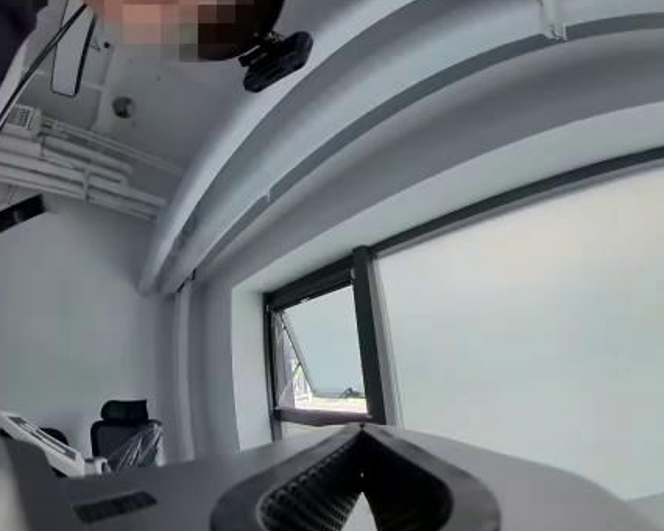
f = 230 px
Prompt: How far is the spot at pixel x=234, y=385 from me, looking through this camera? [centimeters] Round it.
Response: 130cm

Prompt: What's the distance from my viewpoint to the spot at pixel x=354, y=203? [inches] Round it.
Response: 37in

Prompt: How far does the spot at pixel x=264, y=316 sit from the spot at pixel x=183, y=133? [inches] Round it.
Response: 69in

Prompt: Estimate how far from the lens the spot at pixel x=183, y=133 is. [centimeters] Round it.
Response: 185cm

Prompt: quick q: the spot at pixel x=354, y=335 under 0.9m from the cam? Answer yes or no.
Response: No

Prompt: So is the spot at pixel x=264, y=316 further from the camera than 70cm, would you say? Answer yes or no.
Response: Yes

